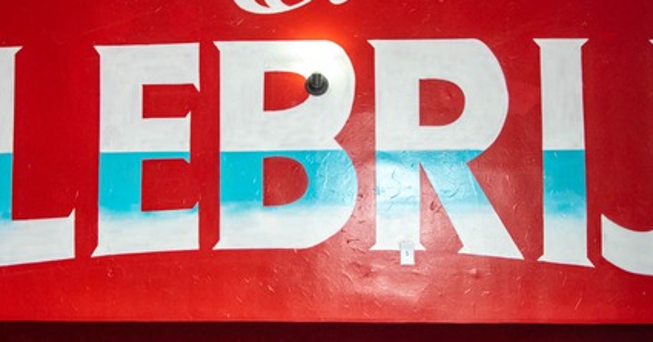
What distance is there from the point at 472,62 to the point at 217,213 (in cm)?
155

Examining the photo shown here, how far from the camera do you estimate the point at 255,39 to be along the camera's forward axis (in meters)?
3.98

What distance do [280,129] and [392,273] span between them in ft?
3.12

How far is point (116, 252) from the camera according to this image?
388cm

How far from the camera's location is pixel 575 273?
3.82m

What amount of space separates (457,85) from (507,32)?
1.27 ft

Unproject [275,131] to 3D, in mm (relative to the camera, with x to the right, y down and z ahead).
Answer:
(-265, -207, 3908)

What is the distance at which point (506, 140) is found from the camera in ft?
12.7

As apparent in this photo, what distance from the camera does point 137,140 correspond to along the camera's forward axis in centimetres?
392

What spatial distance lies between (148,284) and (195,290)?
25 cm

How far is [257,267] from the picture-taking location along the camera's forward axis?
387cm

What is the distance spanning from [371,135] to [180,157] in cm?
100

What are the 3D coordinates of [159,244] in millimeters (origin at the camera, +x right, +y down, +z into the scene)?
(-874, 386, 3877)

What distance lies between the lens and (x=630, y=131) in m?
3.87

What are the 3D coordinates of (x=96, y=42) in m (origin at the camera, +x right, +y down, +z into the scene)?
(-1.23, -0.69, 4.01)

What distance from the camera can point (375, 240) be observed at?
386 centimetres

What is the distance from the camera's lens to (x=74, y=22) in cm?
403

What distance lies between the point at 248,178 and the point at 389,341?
110 cm
